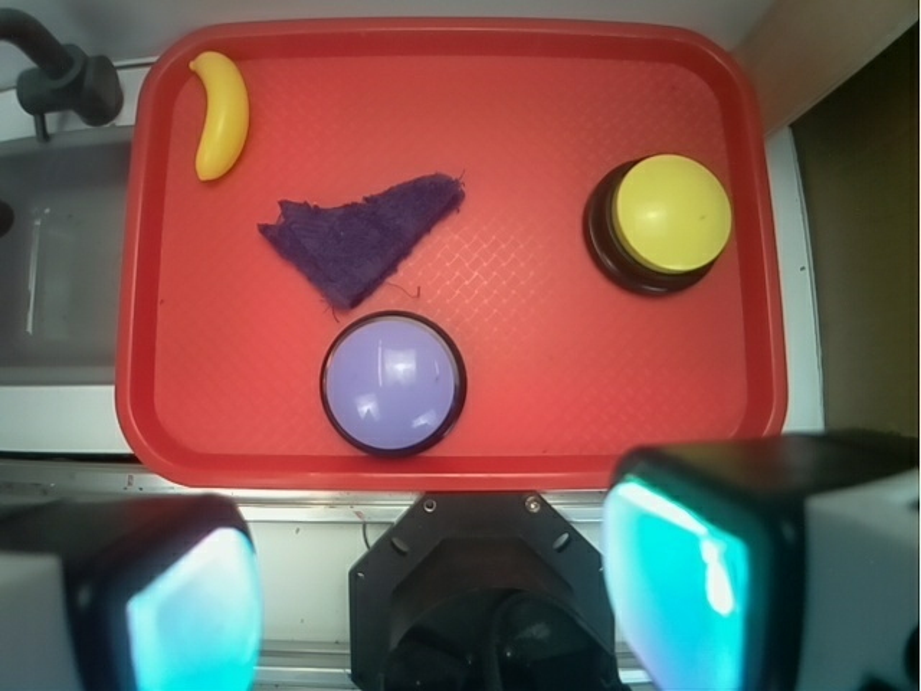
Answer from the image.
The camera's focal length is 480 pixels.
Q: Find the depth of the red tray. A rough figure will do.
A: Roughly 285 mm
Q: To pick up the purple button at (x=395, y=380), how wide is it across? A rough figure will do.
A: Roughly 79 mm
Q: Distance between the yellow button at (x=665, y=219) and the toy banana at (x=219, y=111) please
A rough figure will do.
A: Roughly 277 mm
